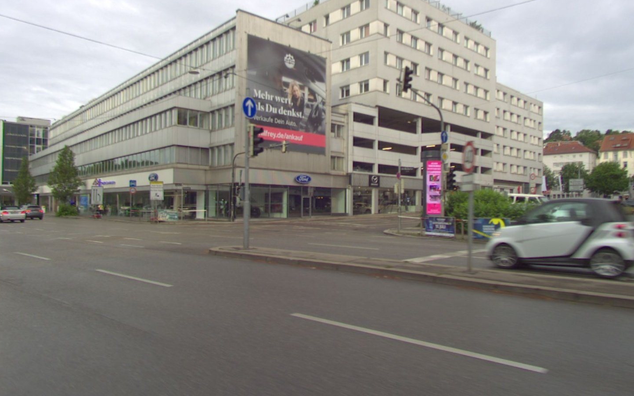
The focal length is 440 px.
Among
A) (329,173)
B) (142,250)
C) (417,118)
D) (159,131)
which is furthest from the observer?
(417,118)

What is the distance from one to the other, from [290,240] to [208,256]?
21.5 ft

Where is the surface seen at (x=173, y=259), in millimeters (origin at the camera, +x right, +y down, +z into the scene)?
(-3830, 1584, 11548)

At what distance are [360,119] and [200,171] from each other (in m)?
20.8

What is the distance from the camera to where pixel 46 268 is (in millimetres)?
9878

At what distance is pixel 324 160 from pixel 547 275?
38.0 metres

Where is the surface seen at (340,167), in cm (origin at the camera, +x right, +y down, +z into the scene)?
(263, -338, 4912)

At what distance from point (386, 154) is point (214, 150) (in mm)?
20800

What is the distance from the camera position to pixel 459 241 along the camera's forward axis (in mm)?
19704

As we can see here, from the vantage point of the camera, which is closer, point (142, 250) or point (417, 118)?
point (142, 250)

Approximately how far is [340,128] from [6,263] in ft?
134

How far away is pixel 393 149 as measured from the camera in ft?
211

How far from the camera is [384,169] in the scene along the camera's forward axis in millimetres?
59786

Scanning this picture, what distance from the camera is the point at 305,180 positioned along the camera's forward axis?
4418cm

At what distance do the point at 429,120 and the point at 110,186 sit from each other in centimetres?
4234

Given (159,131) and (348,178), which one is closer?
(159,131)

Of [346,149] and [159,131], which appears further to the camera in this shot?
[346,149]

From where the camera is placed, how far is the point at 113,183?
5243 centimetres

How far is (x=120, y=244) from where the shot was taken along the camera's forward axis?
16.1m

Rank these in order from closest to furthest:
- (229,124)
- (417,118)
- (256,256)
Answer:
(256,256) → (229,124) → (417,118)

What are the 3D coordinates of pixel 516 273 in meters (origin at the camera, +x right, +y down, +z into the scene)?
(3.64, 1.34, 8.17)

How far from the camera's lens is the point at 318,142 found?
4586 centimetres

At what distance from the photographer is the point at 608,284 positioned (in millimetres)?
6999
